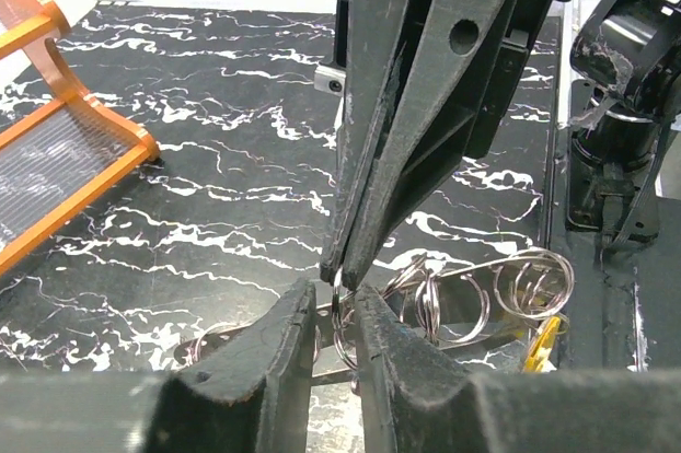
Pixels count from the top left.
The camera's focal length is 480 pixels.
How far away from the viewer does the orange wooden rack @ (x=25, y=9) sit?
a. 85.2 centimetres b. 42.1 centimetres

b

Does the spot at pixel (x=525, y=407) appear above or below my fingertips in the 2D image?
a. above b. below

b

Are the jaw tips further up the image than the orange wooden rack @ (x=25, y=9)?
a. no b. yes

a

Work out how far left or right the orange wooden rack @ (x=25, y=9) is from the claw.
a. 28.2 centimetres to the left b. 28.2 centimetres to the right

a

